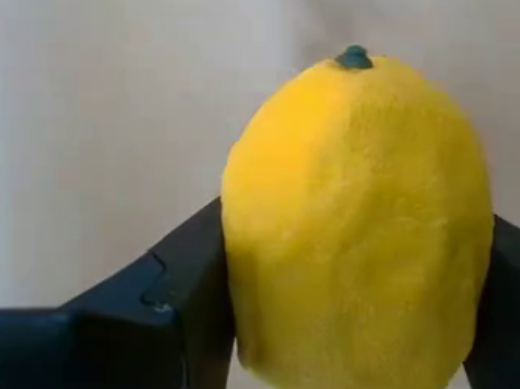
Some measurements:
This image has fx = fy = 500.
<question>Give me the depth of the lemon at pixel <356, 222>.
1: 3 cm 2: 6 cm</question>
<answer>2</answer>
